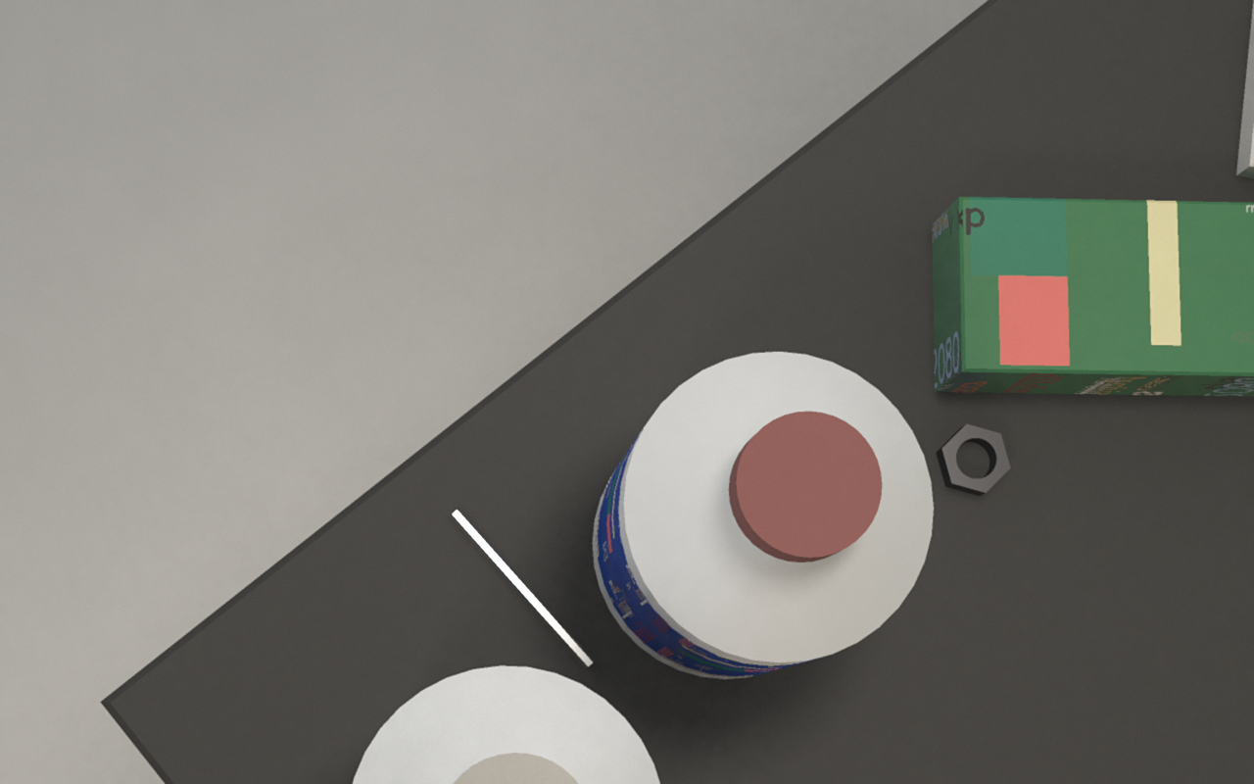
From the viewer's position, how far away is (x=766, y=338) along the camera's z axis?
0.676m

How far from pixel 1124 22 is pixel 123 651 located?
98.3 centimetres

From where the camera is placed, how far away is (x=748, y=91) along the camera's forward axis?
5.324 feet

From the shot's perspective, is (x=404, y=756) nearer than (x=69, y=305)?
Yes

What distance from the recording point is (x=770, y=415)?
0.549m

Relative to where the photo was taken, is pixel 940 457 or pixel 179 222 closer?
pixel 940 457

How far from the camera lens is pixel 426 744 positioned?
528mm

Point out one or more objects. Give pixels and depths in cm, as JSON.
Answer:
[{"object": "nut", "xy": [990, 448], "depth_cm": 67.0}, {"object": "bottle", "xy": [763, 517], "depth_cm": 52.4}]

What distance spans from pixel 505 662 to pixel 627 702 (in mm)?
33

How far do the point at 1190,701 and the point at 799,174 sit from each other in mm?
171

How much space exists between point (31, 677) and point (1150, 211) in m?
1.029

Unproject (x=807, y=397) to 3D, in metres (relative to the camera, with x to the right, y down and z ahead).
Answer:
(0.039, 0.001, 0.556)

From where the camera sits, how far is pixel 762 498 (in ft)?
1.721

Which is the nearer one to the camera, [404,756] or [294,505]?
[404,756]

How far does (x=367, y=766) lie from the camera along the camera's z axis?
53.8 centimetres

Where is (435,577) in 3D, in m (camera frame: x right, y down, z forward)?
(-0.049, 0.047, 0.660)

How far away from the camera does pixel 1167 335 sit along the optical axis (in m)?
0.648

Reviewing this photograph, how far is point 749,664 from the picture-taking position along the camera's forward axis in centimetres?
58.2
